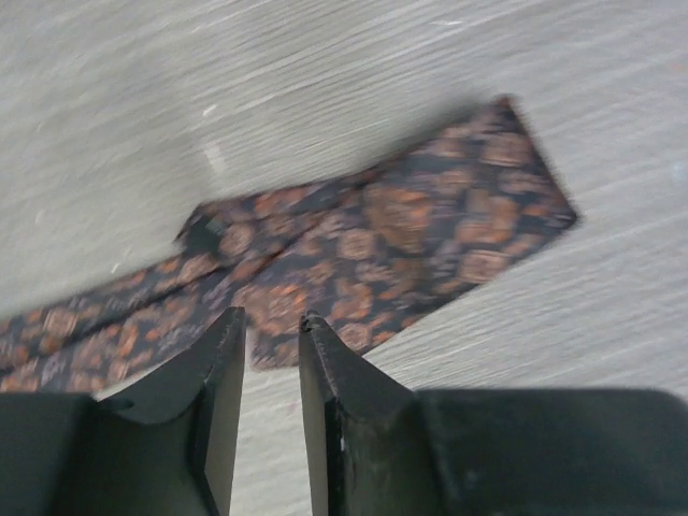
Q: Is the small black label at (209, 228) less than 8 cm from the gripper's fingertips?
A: no
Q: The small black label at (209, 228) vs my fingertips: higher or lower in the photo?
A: higher
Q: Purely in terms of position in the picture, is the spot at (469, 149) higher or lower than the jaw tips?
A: higher
